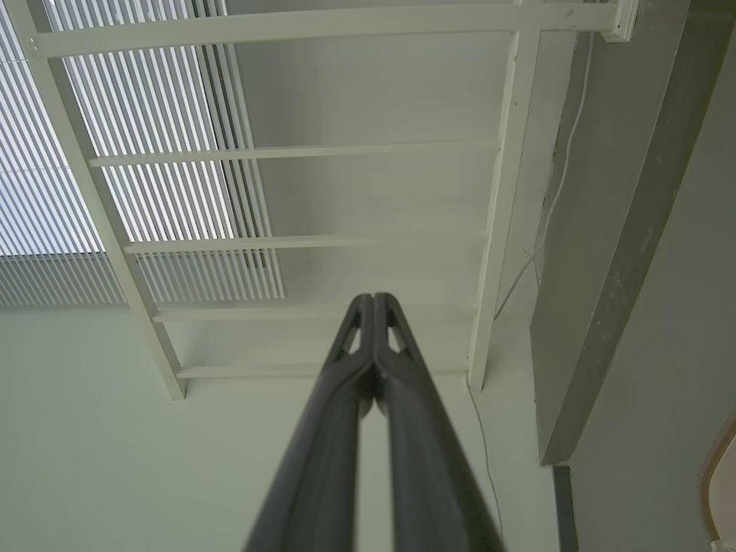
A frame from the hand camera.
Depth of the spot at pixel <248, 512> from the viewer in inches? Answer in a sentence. The spot at pixel <248, 512> lies at roughly 37.8 inches from the camera.
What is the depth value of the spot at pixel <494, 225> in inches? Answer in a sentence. From the lens, the spot at pixel <494, 225> is about 30.6 inches away.
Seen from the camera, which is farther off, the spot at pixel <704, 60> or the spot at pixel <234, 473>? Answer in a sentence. Of the two, the spot at pixel <704, 60> and the spot at pixel <234, 473>, the farther is the spot at pixel <234, 473>.
